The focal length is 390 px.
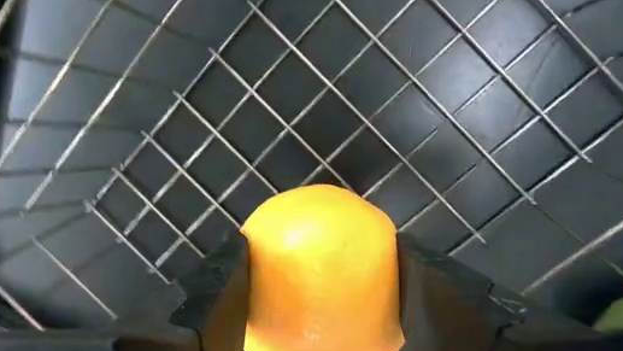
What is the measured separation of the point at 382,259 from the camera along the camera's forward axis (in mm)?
95

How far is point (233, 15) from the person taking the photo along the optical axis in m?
0.185

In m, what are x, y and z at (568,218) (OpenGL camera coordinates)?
(0.120, -0.020, -0.189)

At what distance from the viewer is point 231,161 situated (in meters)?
0.201

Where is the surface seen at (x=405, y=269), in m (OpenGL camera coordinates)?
(0.022, -0.022, -0.092)

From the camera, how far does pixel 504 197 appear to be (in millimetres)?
189

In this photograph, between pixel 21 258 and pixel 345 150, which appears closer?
pixel 345 150

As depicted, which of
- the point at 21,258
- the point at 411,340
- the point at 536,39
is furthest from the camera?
the point at 21,258

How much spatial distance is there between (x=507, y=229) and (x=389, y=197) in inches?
2.28

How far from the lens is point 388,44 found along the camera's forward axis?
0.181 m

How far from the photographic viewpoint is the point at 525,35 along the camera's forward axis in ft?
0.571

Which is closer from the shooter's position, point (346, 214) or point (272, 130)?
point (346, 214)

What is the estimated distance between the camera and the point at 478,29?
0.175m

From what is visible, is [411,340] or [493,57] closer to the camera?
[411,340]

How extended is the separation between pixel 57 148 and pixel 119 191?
4.3cm

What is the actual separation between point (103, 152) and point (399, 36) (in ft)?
0.542

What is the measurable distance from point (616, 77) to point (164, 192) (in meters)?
0.219

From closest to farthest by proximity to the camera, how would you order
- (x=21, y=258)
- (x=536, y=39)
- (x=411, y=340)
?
(x=411, y=340) < (x=536, y=39) < (x=21, y=258)

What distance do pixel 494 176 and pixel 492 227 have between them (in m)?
0.025

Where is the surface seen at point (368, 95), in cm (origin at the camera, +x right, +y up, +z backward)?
(2.6, 3.7, -18.6)

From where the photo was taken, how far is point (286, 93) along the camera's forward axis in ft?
0.625

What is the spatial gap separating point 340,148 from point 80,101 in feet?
0.466

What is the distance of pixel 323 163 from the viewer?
0.640 ft
